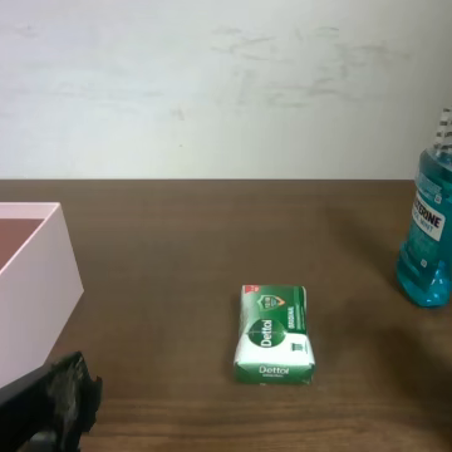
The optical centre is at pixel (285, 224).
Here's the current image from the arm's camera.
Operator: x, y, z in cm of the teal mouthwash bottle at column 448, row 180 relative to the camera (x right, y down, z forward)?
Robot: (13.2, -3.6, 32.8)
Operator: Give the 3D coordinates of the green soap packet relative to the camera origin, in cm, with the axis convention x right, y down, z forward.
Robot: (-0.8, 9.5, 28.5)
